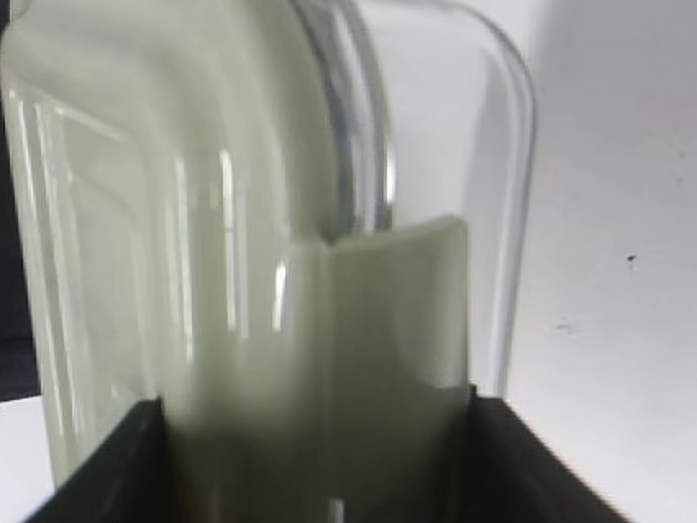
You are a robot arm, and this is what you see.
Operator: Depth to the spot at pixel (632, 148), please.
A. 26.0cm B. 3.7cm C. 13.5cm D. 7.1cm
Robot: A
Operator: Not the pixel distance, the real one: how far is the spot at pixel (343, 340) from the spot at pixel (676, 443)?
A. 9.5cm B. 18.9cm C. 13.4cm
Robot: B
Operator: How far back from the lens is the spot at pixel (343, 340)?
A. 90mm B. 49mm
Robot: A
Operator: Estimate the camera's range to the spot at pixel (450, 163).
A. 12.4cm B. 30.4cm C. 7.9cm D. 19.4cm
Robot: B
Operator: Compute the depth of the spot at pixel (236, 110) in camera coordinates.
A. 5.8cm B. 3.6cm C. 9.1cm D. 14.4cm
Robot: C
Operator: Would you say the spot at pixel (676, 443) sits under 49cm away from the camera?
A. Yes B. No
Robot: A
